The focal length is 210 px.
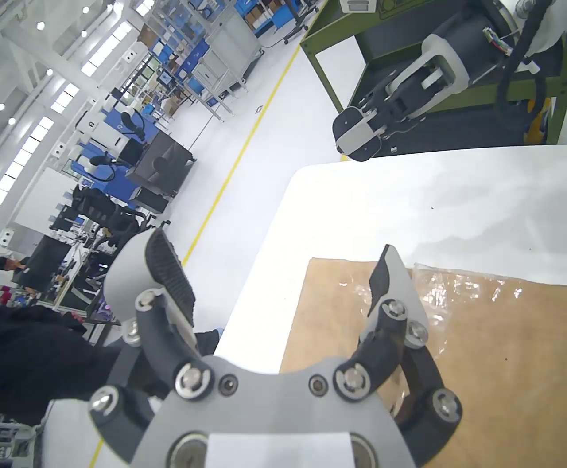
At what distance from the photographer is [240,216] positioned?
194.6 cm

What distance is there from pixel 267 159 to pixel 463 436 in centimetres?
217.3

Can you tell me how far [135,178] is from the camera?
3251mm

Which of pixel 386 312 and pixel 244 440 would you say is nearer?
pixel 244 440

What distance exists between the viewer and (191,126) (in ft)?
15.812

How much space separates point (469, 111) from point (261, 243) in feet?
4.537

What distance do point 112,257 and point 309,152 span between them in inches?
145.05

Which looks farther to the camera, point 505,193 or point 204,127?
point 204,127

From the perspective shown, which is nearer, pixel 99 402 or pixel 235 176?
pixel 99 402

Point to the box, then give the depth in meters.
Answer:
(487,355), 0.153 meters

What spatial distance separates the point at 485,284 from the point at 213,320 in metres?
1.641

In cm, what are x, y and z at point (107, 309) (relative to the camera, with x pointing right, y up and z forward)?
(-198.0, -85.1, 239.6)

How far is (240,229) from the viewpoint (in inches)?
73.25

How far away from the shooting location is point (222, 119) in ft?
11.468

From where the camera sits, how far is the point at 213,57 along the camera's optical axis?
3314 mm

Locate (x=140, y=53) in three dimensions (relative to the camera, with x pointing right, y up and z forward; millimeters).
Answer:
(-2990, 4019, 4325)

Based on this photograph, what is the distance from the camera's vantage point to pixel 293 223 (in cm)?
57.3

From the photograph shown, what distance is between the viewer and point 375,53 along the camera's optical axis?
866mm
